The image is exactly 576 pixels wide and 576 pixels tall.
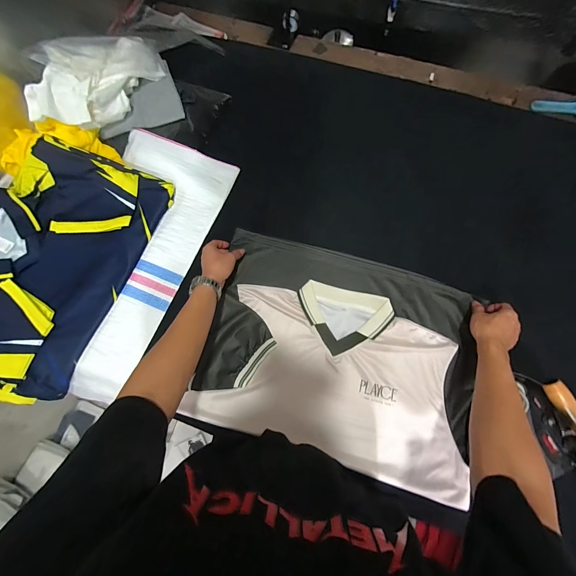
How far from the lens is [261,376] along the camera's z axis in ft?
2.05

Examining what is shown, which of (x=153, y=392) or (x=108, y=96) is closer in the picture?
(x=153, y=392)

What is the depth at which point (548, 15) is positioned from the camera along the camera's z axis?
0.92 m

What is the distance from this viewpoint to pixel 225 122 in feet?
2.61

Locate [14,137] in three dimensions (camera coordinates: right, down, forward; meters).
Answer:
(-0.724, -0.400, 0.758)

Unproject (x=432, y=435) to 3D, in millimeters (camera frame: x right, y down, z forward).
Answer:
(298, 303, 589)

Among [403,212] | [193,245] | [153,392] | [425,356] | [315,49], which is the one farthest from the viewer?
[315,49]

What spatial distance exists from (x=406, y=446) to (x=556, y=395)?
0.28 meters

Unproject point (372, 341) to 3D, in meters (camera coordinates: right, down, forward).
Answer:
(0.186, 0.118, 0.629)

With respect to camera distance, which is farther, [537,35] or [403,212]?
[537,35]

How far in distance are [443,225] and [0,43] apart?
1177mm

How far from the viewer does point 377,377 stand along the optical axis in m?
0.62

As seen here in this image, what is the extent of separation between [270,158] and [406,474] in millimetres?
819

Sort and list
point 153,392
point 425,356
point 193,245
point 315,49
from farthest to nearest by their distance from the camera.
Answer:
point 315,49 > point 193,245 > point 425,356 > point 153,392

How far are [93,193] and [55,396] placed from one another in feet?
1.61

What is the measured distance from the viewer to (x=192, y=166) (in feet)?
2.50

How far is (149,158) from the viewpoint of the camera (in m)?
0.77

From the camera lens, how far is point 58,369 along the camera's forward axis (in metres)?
0.62

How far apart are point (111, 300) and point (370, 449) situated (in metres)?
0.67

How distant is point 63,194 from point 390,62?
1020 millimetres

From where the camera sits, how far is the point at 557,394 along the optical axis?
50.4cm

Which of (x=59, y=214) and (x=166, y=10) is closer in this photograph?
(x=59, y=214)

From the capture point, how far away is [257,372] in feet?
2.06
